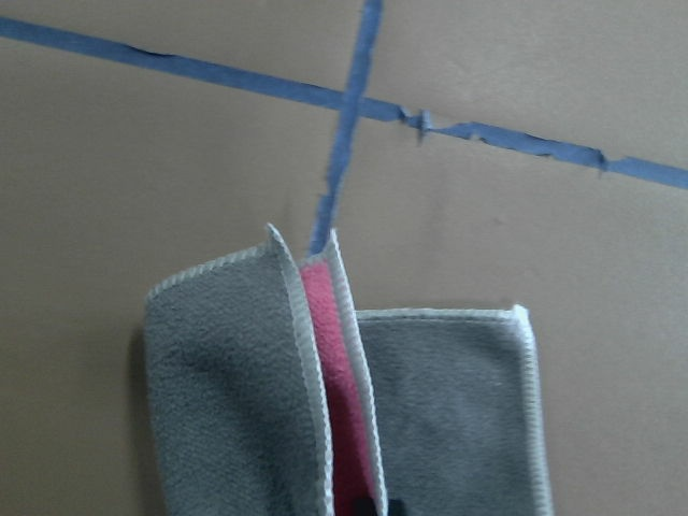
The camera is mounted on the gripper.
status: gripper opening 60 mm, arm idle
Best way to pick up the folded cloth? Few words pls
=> Pinch a raised edge gently
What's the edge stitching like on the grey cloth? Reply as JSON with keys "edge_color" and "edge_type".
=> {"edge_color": "white", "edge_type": "overlock stitching"}
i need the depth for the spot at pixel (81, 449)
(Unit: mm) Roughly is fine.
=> 204
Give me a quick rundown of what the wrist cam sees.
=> A folded grey cloth with pale stitched edges sits at the bottom of the view, with some pink fabric showing between the folds. It's on a plain brownish surface with blue tape lines crossing near the top, and the tape is wrinkled or torn in places.
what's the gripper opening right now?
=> 60 mm
